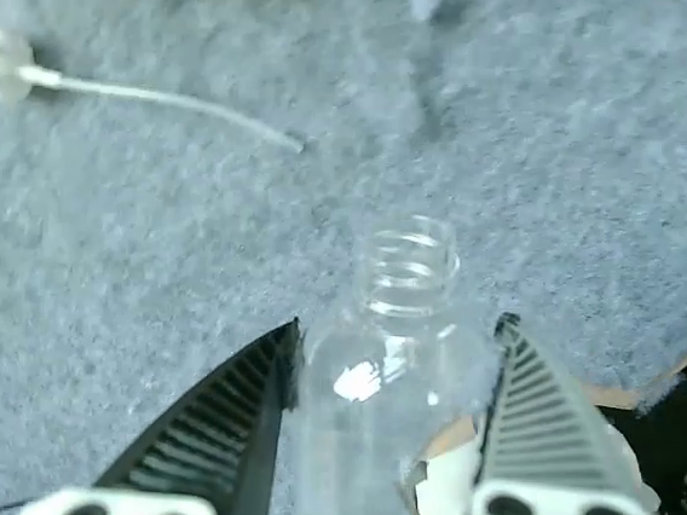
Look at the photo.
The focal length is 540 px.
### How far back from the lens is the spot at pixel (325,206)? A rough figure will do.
214 mm

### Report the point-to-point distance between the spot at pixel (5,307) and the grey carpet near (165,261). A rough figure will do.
81 mm

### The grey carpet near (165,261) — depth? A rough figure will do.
228 mm

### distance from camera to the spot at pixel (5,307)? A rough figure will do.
243 mm

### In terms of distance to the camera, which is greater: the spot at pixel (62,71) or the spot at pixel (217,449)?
the spot at pixel (62,71)

